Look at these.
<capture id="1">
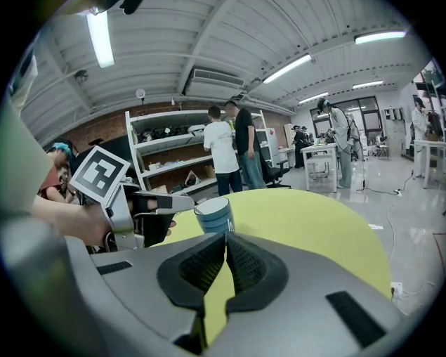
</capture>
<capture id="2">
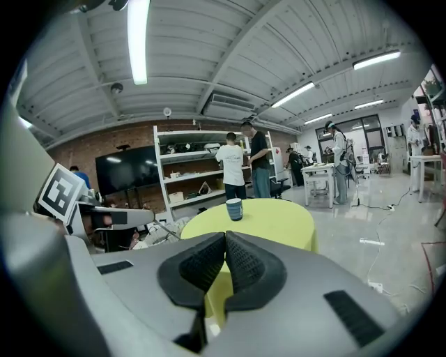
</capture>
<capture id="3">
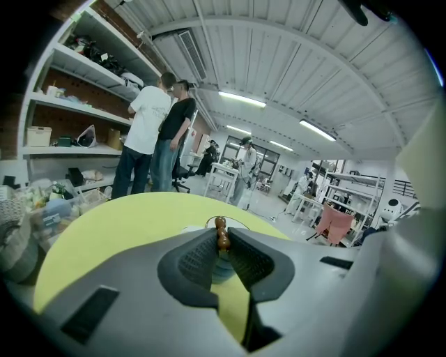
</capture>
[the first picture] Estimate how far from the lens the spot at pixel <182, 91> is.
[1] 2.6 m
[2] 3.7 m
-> 1
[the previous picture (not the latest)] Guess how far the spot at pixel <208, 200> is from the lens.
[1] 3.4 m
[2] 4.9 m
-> 1
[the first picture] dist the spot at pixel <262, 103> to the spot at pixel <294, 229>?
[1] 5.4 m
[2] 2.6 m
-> 1
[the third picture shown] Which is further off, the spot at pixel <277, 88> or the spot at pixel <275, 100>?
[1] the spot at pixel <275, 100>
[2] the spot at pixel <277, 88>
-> 1
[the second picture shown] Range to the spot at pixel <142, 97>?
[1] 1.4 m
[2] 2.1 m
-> 2
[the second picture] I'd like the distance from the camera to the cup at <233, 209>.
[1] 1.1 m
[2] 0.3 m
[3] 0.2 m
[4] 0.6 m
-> 4
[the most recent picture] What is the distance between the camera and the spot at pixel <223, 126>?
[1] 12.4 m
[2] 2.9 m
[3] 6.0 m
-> 3
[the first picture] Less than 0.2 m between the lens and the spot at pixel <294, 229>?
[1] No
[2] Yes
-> 1
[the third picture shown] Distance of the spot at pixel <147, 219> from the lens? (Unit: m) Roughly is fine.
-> 0.3 m
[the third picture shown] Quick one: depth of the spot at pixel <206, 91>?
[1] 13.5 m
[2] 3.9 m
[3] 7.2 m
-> 2
